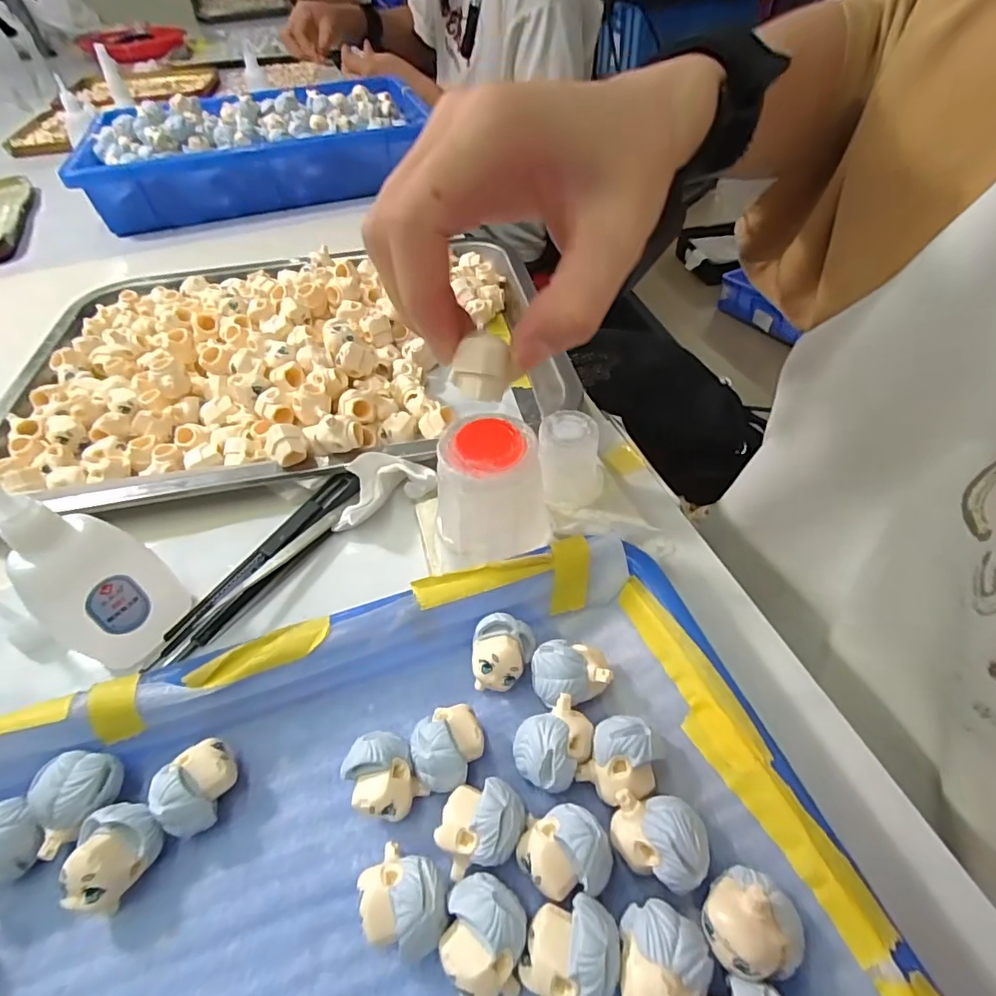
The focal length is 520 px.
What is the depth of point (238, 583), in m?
0.246
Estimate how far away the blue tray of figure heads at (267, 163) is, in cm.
59.8
